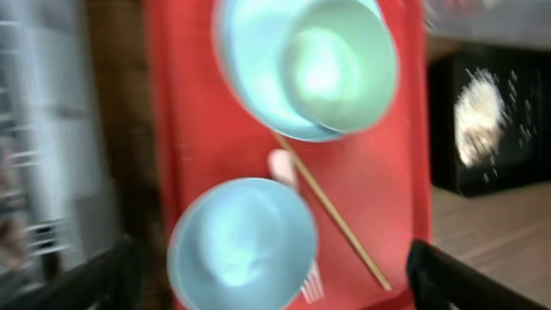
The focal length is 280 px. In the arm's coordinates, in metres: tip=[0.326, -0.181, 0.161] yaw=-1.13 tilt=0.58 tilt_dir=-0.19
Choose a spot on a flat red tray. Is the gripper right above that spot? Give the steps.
Flat red tray: pixel (185, 129)
Spot straight below the gripper: (212, 197)
Error right in the picture ≈ -0.020 m
Error up in the picture ≈ 0.057 m
Picture right, in the arm's axes = (cos(yaw), sin(yaw)) = (cos(-1.13), sin(-1.13)) = (0.427, -0.904)
Picture up, in the arm's axes = (-sin(yaw), cos(yaw)) = (0.904, 0.427)
Move = error right · picture right + error up · picture up = -0.020 · (0.427, -0.904) + 0.057 · (0.904, 0.427) = (0.043, 0.042) m
Goal = tip + move = (0.326, -0.181) + (0.043, 0.042) = (0.369, -0.139) m
Distance to move = √(0.043² + 0.042²) = 0.060 m
Lined up (within 0.02 m)? 0.060 ≥ 0.02, so no
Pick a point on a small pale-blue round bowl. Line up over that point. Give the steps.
Small pale-blue round bowl: pixel (243, 245)
Spot straight below the gripper: (212, 197)
Error right in the picture ≈ 0.034 m
Error up in the picture ≈ -0.052 m
Picture right, in the arm's axes = (cos(yaw), sin(yaw)) = (cos(-1.13), sin(-1.13)) = (0.427, -0.904)
Picture up, in the arm's axes = (-sin(yaw), cos(yaw)) = (0.904, 0.427)
Move = error right · picture right + error up · picture up = 0.034 · (0.427, -0.904) + (-0.052) · (0.904, 0.427) = (-0.032, -0.053) m
Goal = tip + move = (0.326, -0.181) + (-0.032, -0.053) = (0.294, -0.234) m
Distance to move = √((-0.032)² + (-0.053)²) = 0.062 m
Lined up before the move (within 0.02 m)? 0.062 ≥ 0.02, so no
